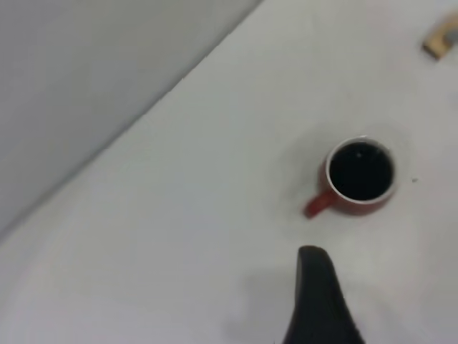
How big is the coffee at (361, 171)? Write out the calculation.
Physical size: about 7.0 cm
Edges: (361, 142), (361, 200)
Size in pixels = 200 - 142 = 58 px
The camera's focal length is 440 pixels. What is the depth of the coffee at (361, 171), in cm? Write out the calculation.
Distance = focal length * physical size / size in pixels = 440 * 7.0 / 58 = 53.1 cm
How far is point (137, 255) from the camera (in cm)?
62.5
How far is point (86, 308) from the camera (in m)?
0.620
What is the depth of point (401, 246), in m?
0.564
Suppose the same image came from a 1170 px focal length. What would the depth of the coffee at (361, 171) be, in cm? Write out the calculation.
Distance = focal length * physical size / size in pixels = 1170 * 7.0 / 58 = 141.2 cm
